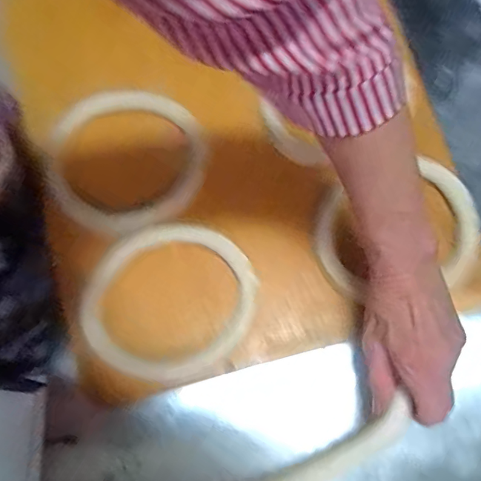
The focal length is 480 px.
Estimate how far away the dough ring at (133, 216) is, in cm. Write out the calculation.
Opposite edges: (44, 161), (206, 161)
Physical size ≈ 17.0 cm
Size in pixels = 206 - 44 = 162 px
Depth = focal length · physical size / size in pixels = 480 · 17.0 / 162 = 50.4 cm
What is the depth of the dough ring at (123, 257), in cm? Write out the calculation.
Opposite edges: (78, 306), (256, 306)
Physical size ≈ 17.5 cm
Size in pixels = 256 - 78 = 178 px
Depth = focal length · physical size / size in pixels = 480 · 17.5 / 178 = 47.2 cm
